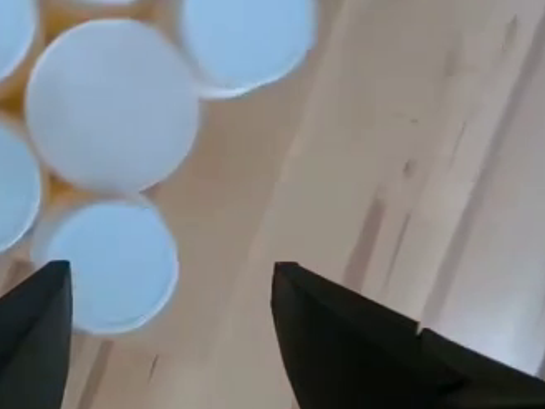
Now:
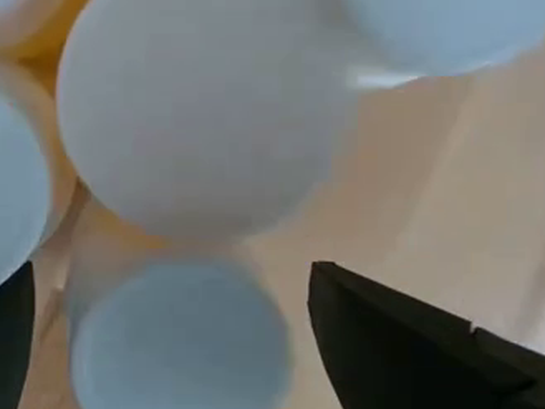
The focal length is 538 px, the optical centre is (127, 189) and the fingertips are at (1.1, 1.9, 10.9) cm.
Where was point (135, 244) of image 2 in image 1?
[76, 196]
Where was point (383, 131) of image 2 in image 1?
[247, 136]
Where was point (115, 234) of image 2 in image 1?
[63, 196]
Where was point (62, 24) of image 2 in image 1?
[25, 67]
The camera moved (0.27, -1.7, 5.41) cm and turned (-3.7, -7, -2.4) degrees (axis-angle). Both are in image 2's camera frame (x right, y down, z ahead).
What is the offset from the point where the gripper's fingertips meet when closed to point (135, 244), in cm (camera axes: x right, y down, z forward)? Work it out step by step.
Same point in image 1: (76, 196)
Lens distortion: small
Corrected for the turn = (76, 196) rotated by (3.7, 7, 2.4) degrees = (142, 160)
Shift in y = 160 − 244 = -84 px
Pixels from centre = 160 − 189 = -29 px
Depth = (focal length × move down − pixels from centre × move ahead) ÷ shift = (538 × (-1.7) − (-29) × 5.41) ÷ (-84) = (-914.6 − (-156.89)) ÷ (-84) = -757.71 ÷ (-84) = 9.0 cm
Right of the camera = (x − centre x) × depth ÷ focal length = (135 − 127) × 9.0 ÷ 538 = 0.1 cm
Down from the camera = (y − centre y) × depth ÷ focal length = (244 − 189) × 9.0 ÷ 538 = 0.9 cm
From the fingertips = (right, down, depth) − fingertips = (0.1, 0.9, 9.0) − (1.1, 1.9, 10.9) = (-1.0, -1.0, -1.9) cm
If I closed now, would that point be between the fingertips? maybe
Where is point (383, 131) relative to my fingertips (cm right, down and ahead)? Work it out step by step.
Same point in image 1: (247, 136)
Lens distortion: small
Corrected for the turn = (247, 136) rotated by (3.7, 7, 2.4) degrees = (323, 105)
Shift in x = 323 − 383 = -60 px
Pixels from centre = 323 − 127 = 196 px
Depth = (focal length × move right − pixels from centre × move ahead) ÷ shift = (538 × 0.27 − 196 × 5.41) ÷ (-60) = (145.26 − 1060.36) ÷ (-60) = -915.1 ÷ (-60) = 15.3 cm
Right of the camera = (x − centre x) × depth ÷ focal length = (383 − 127) × 15.3 ÷ 538 = 7.3 cm
Down from the camera = (y − centre y) × depth ÷ focal length = (131 − 189) × 15.3 ÷ 538 = -1.6 cm
From the fingertips = (right, down, depth) − fingertips = (7.3, -1.6, 15.3) − (1.1, 1.9, 10.9) = (6.2, -3.5, 4.4) cm
If I closed now, would that point be between the fingertips? no
